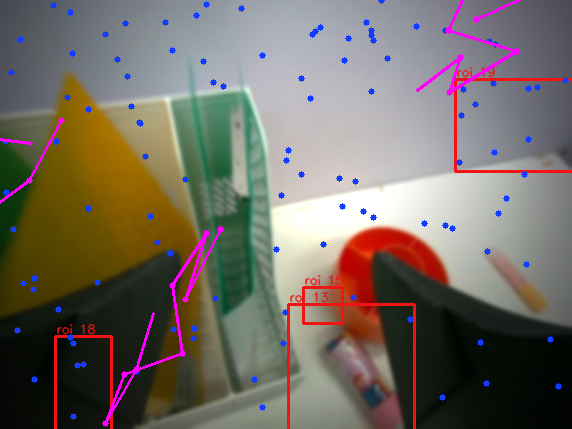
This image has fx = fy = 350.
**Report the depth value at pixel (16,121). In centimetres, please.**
31.5 cm.

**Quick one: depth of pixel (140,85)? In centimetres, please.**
35.7 cm.

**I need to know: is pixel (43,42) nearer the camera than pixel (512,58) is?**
Yep.

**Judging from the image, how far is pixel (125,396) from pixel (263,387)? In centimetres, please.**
29.9 cm.

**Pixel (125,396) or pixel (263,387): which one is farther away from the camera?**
Pixel (263,387).

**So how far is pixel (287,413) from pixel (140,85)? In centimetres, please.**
41.8 cm.

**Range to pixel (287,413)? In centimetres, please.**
43.5 cm.

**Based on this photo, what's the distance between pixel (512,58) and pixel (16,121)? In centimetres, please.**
60.4 cm.

